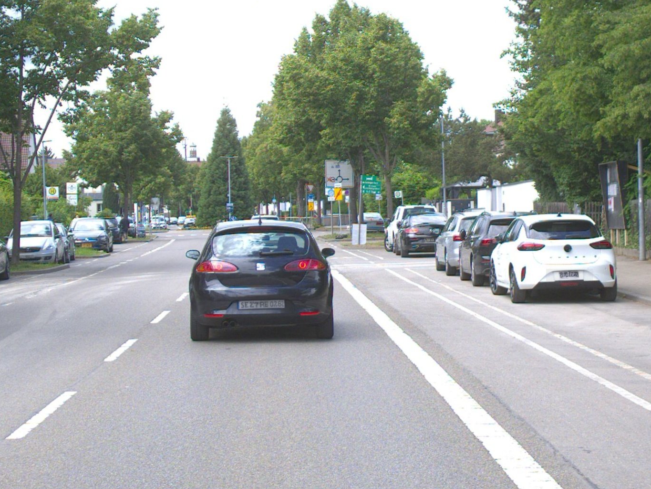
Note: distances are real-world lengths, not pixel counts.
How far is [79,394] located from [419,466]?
4996 mm

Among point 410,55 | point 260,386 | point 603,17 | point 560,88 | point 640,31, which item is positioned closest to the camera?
point 260,386

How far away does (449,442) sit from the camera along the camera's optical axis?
36.3 ft

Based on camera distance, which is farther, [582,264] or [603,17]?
[603,17]

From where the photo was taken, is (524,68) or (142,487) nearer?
(142,487)

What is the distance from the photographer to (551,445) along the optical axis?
11.0 metres

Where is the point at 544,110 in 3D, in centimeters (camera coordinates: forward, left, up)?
(4847, -650, 394)

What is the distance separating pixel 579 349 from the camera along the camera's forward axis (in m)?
18.2

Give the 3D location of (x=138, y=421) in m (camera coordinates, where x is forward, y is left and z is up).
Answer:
(12.29, 1.41, -1.32)

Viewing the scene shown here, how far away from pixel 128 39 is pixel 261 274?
31263 millimetres

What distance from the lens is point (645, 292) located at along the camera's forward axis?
2782 centimetres

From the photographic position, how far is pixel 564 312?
24.7 meters

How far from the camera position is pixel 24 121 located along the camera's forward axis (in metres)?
52.2

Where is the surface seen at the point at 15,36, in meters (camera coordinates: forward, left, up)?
(50.09, 9.53, 6.33)

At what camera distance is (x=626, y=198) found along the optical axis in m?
43.0

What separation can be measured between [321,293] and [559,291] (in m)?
9.17

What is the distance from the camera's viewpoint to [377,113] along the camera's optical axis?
214 ft

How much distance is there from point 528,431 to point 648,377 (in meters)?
4.15

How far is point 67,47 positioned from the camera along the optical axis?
157 ft

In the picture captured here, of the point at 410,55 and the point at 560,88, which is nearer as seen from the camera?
the point at 560,88

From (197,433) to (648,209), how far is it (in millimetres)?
29882

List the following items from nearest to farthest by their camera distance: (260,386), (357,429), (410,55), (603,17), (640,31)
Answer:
1. (357,429)
2. (260,386)
3. (640,31)
4. (603,17)
5. (410,55)

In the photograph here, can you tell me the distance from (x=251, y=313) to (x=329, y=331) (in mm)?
2771
